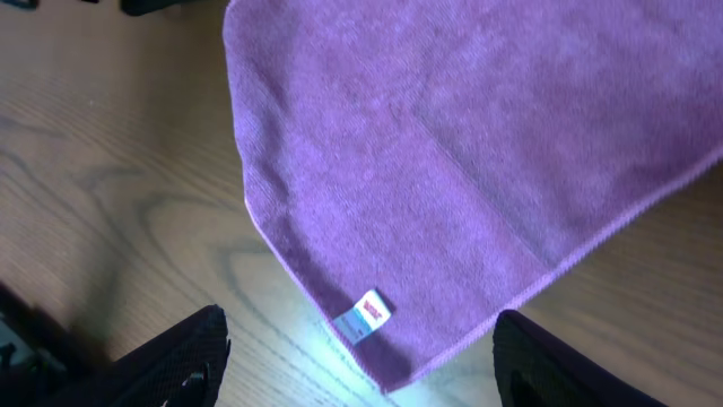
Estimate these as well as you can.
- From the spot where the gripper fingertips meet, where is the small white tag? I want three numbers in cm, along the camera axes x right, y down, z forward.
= (0.1, 4.6, 15.3)
